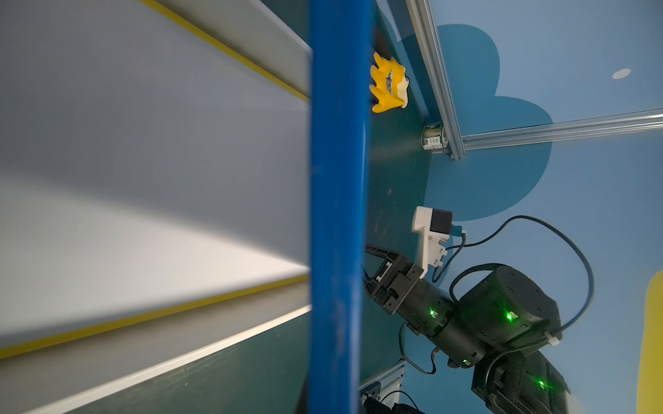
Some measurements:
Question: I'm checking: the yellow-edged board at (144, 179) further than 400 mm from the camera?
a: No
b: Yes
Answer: a

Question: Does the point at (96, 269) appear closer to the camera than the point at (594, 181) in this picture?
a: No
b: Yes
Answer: b

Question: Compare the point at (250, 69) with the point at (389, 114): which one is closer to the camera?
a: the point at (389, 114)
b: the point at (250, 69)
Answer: b

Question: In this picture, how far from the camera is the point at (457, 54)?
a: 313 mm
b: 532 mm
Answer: b

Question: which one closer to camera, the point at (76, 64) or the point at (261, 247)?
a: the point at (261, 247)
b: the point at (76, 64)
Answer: b

